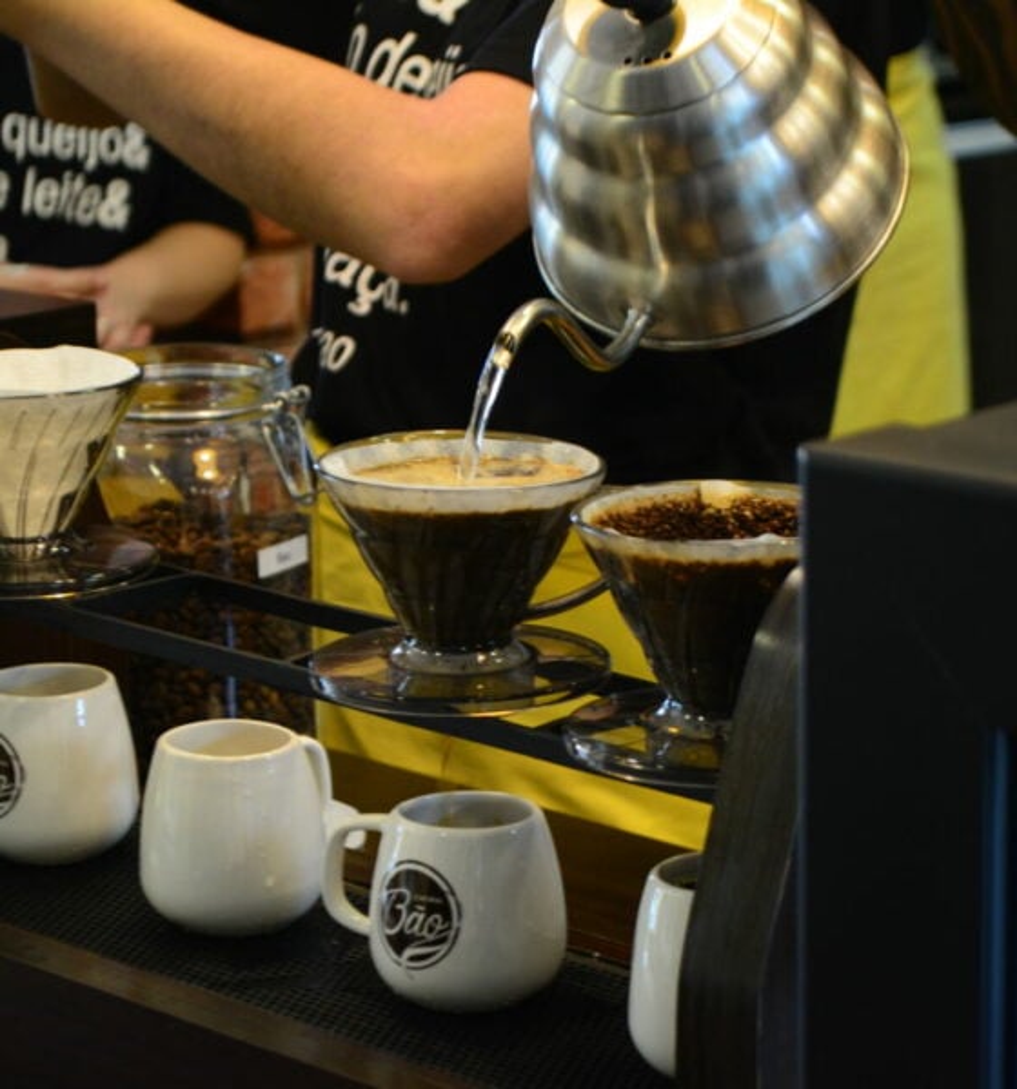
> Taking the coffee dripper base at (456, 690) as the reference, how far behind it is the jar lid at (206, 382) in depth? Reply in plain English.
The jar lid at (206, 382) is 0.45 m farther back.
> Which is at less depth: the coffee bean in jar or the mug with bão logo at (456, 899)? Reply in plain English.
The mug with bão logo is the nearer one.
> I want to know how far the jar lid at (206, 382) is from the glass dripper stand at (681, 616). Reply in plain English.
Around 0.57 m.
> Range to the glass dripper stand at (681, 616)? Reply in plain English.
It's about 1.18 m away.
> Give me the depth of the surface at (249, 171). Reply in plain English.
Maybe 1.73 m.
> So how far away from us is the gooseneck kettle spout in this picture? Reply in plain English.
Close to 1.25 m.
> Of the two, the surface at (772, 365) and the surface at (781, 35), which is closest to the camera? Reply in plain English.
That would be the surface at (781, 35).
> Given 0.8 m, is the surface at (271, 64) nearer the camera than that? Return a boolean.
false
